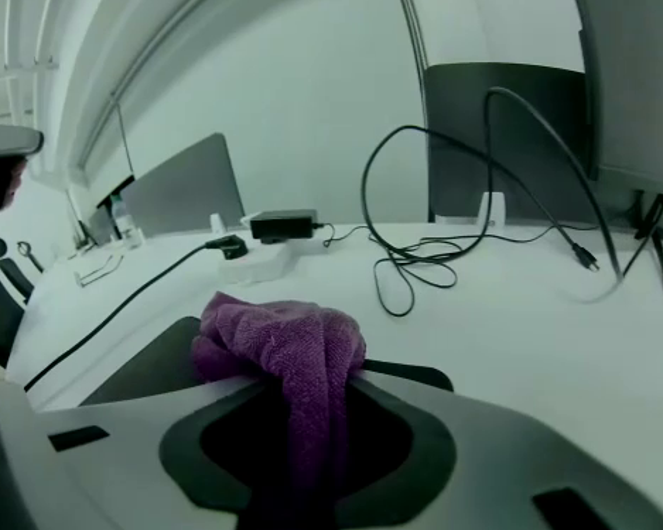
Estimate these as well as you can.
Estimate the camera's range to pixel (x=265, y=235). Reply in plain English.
Seen from the camera, pixel (x=265, y=235) lies at a depth of 291 mm.
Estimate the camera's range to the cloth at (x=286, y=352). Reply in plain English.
Seen from the camera, the cloth at (x=286, y=352) lies at a depth of 92 mm.
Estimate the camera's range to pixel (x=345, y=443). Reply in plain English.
Seen from the camera, pixel (x=345, y=443) lies at a depth of 83 mm.
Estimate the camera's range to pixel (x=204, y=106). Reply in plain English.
Seen from the camera, pixel (x=204, y=106) lies at a depth of 666 mm.
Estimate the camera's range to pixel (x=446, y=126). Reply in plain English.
Seen from the camera, pixel (x=446, y=126) lies at a depth of 272 mm.
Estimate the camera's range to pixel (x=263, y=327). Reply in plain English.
Seen from the camera, pixel (x=263, y=327) lies at a depth of 97 mm.
